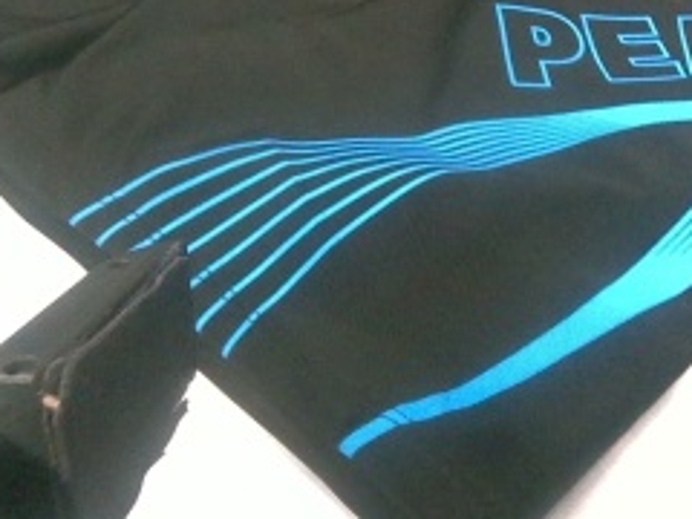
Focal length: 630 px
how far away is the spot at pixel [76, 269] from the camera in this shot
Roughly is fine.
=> The spot at pixel [76, 269] sits about 0.18 meters away.
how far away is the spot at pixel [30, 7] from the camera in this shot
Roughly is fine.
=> The spot at pixel [30, 7] sits about 0.27 meters away.
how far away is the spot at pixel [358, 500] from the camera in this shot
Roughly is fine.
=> The spot at pixel [358, 500] sits about 0.14 meters away.
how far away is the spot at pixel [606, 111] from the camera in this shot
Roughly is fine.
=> The spot at pixel [606, 111] sits about 0.20 meters away.
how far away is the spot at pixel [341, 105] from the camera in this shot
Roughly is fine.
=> The spot at pixel [341, 105] sits about 0.21 meters away.
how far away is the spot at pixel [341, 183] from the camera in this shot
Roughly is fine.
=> The spot at pixel [341, 183] sits about 0.19 meters away.
